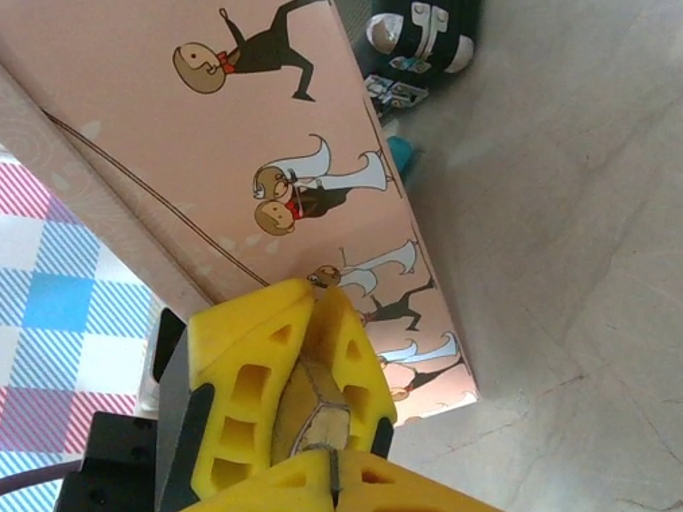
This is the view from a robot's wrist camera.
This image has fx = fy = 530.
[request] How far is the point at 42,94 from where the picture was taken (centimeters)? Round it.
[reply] 12 centimeters
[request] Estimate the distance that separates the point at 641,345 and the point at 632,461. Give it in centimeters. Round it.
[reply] 4 centimeters
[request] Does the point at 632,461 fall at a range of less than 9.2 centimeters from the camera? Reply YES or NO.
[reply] NO
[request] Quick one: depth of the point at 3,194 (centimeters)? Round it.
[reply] 81 centimeters
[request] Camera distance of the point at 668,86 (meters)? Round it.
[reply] 0.19 meters
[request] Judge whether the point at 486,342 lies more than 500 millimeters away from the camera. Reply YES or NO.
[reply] NO
